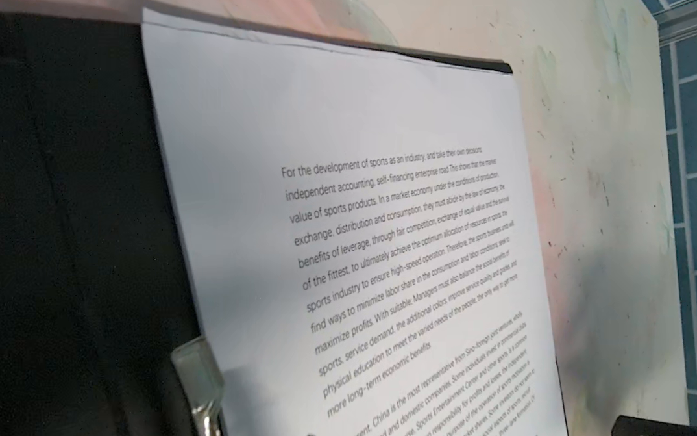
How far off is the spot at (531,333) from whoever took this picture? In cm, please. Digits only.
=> 25.3
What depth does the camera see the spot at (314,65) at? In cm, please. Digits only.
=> 15.0
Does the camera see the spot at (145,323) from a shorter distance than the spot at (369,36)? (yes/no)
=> Yes
